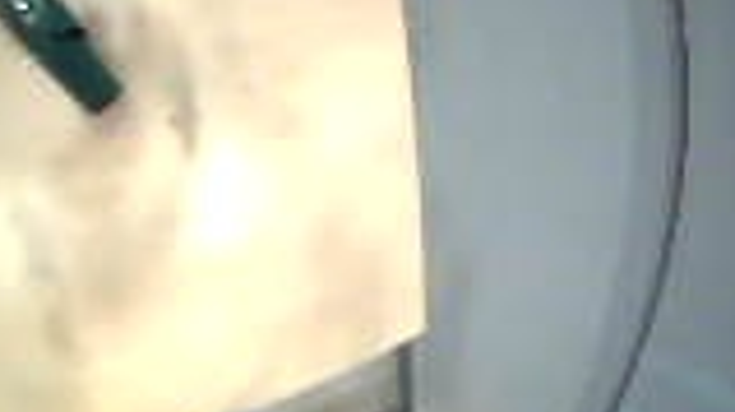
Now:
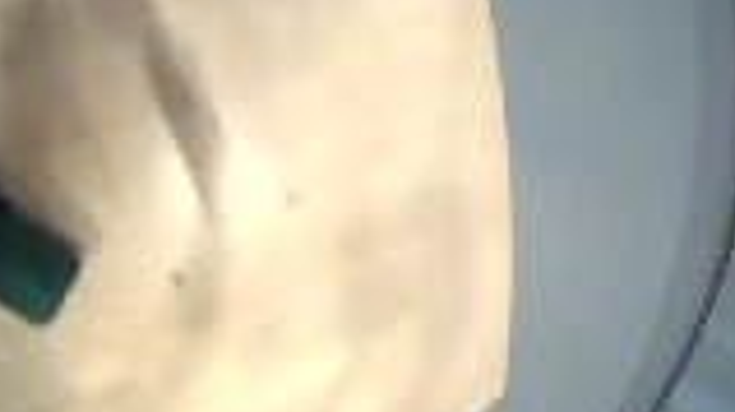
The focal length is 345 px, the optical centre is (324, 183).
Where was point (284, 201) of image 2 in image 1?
[246, 93]
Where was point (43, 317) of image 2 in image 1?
[103, 105]
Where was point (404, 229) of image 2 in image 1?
[323, 135]
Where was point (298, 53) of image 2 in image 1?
[266, 13]
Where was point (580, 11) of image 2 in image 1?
[532, 43]
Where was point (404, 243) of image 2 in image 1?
[323, 145]
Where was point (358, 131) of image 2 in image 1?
[296, 64]
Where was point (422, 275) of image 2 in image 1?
[336, 175]
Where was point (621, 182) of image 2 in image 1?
[563, 195]
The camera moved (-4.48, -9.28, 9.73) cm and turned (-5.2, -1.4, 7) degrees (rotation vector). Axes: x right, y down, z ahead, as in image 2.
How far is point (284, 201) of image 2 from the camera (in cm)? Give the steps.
Match in image 1: (246, 93)
Lens distortion: small
Without the rotation = (246, 93) rotated by (5.2, 1.4, -7) degrees = (240, 69)
Parallax in y = 69 - 201 = -132 px
Pixels from centre = 69 - 183 = -114 px
Depth = (focal length × move down - pixels from centre × move ahead) / parallax = (345 × (-9.28) - (-114) × 9.73) / (-132) = (-3201.6 - (-1109.22)) / (-132) = -2092.38 / (-132) = 15.9 cm
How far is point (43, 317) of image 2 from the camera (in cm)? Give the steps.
Match in image 1: (103, 105)
Lens distortion: too large to triangulate
Depth by eye ≈ 9.0 cm
